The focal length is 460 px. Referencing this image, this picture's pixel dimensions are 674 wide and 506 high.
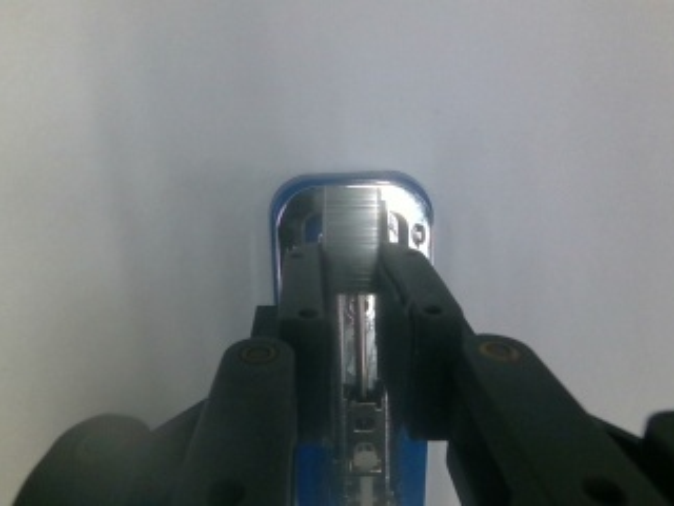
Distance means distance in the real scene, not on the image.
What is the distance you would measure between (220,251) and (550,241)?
12.3 cm

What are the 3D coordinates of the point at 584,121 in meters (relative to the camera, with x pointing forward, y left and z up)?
(0.170, -0.089, 0.048)

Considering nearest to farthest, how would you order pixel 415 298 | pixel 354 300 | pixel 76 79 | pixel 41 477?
pixel 41 477, pixel 415 298, pixel 354 300, pixel 76 79

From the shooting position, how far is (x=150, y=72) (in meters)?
0.159

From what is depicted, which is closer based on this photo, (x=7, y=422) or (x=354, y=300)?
(x=354, y=300)

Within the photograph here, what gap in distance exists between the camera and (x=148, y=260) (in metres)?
0.167

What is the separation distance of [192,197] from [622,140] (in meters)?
0.158

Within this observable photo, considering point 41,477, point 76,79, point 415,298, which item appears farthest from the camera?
point 76,79

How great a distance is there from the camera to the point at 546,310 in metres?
0.178

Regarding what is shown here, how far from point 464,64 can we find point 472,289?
8.2 cm

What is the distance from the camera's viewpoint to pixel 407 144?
0.550ft

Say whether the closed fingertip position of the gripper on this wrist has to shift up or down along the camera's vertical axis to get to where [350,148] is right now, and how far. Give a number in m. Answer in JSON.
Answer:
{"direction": "up", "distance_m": 0.044}

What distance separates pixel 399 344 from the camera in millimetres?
81

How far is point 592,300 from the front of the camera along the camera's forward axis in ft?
0.587

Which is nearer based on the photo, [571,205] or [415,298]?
[415,298]

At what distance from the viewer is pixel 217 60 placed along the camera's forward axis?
160 mm

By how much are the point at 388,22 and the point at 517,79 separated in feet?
0.164

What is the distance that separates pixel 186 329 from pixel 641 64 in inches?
7.54

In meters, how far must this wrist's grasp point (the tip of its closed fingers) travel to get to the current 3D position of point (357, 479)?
0.070

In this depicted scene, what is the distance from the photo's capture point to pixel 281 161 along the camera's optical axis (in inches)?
6.52

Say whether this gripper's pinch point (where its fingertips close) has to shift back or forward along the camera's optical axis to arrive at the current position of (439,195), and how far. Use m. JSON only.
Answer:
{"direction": "forward", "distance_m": 0.058}

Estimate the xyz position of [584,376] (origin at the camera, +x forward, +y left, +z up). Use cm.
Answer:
(18.2, -9.5, -4.8)

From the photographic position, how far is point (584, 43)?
16.7 cm

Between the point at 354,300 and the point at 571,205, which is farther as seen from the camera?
the point at 571,205

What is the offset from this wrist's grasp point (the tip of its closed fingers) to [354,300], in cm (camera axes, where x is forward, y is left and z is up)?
(0.1, -0.2, -0.5)

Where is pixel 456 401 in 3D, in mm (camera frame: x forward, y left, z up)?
(72, -18, -23)

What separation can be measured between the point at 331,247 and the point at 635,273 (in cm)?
13.2
